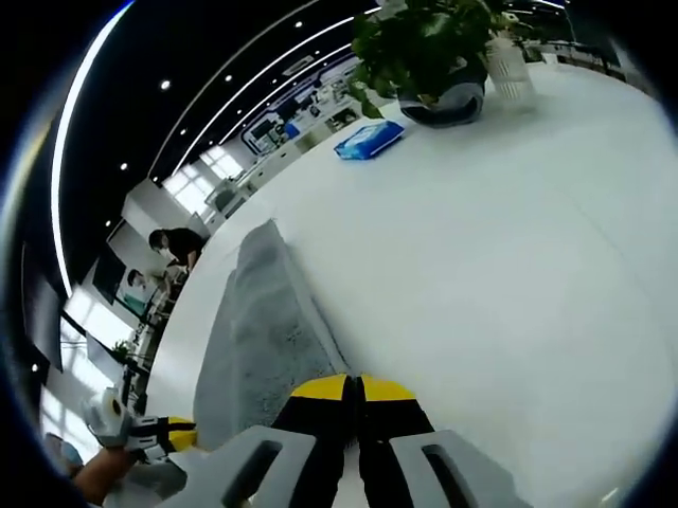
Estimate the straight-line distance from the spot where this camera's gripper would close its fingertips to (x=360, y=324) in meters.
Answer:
0.054

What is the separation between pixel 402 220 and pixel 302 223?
8.43 inches

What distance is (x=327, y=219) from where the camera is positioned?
0.340 m

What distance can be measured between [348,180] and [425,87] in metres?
0.232

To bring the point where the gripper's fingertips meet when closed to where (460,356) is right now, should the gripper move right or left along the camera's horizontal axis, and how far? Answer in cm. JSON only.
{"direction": "right", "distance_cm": 5.8}

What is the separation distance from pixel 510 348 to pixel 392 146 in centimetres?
41.9

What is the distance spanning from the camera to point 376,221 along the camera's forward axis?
260 millimetres

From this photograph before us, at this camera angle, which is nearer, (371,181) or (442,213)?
(442,213)

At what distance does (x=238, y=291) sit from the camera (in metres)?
0.268

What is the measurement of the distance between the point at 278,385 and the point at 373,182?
0.306 metres

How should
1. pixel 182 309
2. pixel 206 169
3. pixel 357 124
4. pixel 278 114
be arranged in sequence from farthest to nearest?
pixel 206 169
pixel 278 114
pixel 357 124
pixel 182 309

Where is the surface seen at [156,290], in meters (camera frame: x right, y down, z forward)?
(-2.072, 0.219, 1.755)

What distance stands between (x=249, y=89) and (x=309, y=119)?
3009 mm

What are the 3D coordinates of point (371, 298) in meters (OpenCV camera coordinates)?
(0.020, 0.025, 0.191)

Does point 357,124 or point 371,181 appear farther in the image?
point 357,124

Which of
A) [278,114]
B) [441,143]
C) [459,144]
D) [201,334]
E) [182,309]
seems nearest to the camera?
[459,144]

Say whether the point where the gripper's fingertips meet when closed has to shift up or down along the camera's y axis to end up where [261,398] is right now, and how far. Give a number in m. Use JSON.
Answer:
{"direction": "down", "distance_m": 0.048}

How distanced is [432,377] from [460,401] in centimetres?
2.5

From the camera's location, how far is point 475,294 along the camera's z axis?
13.7 centimetres

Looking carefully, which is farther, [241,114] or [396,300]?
[241,114]

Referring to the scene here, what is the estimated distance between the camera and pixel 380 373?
0.143m

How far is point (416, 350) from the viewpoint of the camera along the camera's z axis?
13.8cm

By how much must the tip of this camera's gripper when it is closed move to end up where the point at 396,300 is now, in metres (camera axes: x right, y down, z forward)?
(0.027, -0.032, 0.047)

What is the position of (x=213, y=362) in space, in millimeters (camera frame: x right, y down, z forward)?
(-197, 135, 265)

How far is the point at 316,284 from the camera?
0.251 meters

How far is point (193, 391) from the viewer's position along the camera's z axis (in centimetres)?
27.5

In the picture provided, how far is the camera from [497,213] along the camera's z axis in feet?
0.532
